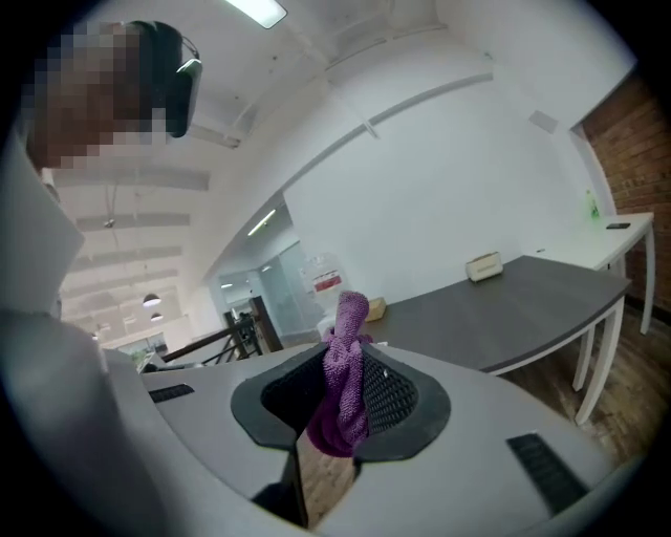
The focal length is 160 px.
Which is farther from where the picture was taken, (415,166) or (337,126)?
(337,126)

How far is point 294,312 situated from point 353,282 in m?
3.124

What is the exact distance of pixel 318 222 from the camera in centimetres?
131.3

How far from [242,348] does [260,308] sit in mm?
1024

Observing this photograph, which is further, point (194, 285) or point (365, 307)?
point (194, 285)

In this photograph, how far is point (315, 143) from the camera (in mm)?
1185

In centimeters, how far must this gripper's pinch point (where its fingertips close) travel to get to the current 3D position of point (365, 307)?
3.4

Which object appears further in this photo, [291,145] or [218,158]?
[218,158]

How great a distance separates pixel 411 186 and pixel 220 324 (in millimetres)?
4871

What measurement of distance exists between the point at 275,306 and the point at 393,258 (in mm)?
3944

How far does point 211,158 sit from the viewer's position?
2.050 meters

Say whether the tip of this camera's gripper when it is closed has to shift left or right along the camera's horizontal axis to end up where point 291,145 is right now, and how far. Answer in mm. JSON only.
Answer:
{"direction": "left", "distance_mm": 476}

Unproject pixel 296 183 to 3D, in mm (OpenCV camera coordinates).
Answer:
(-425, -787, 1360)

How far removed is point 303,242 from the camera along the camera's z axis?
141.0cm

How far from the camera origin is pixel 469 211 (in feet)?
2.663

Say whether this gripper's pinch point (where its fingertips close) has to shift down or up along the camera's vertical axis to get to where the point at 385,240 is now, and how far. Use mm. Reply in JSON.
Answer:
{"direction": "up", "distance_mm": 235}

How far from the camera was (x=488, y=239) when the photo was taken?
781 mm

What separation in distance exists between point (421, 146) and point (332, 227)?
0.893 meters

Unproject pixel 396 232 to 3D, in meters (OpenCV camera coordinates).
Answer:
(0.382, -0.235, 1.042)

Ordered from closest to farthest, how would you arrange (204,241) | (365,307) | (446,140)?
1. (365,307)
2. (446,140)
3. (204,241)

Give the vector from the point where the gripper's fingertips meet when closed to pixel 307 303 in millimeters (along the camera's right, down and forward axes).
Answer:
(-789, 829, 3547)

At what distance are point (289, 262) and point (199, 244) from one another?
2035 millimetres

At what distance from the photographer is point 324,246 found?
1.317 m

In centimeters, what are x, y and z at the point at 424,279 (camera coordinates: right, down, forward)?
(56.4, 8.9, 100.5)

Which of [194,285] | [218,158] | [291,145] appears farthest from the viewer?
[194,285]

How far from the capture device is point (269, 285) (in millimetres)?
4137

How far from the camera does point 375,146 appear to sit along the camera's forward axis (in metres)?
1.003
